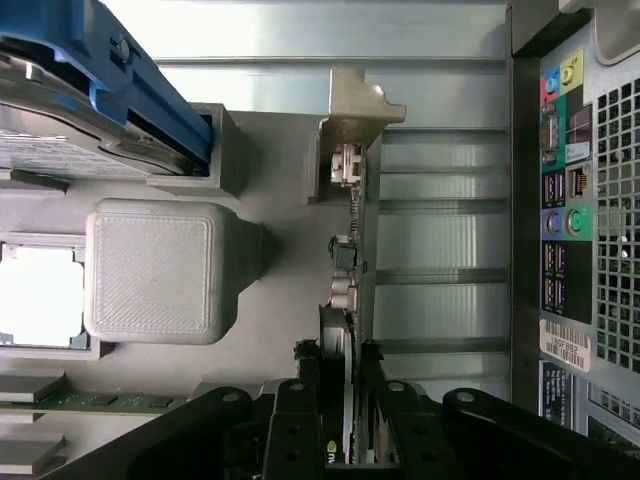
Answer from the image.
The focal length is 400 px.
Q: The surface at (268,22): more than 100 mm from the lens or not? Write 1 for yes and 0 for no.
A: 1
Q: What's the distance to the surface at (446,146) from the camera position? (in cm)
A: 22.1 cm.
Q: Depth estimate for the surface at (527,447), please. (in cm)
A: 8.4 cm.
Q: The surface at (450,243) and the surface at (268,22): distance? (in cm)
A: 16.2 cm.
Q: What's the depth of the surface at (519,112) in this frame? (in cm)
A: 20.6 cm.
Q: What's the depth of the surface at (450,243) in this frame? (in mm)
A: 222 mm.
